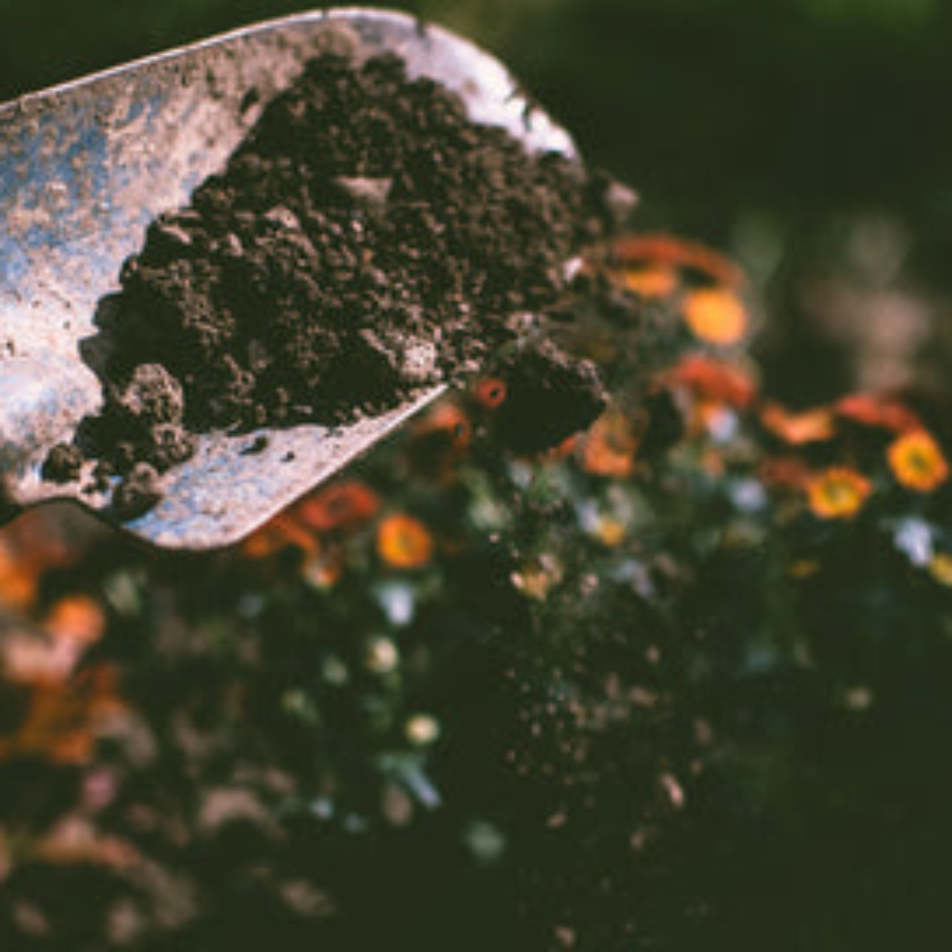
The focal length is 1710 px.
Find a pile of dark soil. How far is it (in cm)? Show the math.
Location: (341, 274)
Edge pixels: (47, 463), (572, 162)
Size in the image = sqrt((572 - 47)^2 + (463 - 162)^2) = 605 px
Physical size: about 15.5 cm
Depth = focal length * physical size / size in the image = 1710 * 15.5 / 605 = 43.8 cm
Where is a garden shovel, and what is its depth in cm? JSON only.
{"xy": [50, 274], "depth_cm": 43.0}
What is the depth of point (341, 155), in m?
0.453
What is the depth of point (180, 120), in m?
0.454
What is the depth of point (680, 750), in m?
0.428
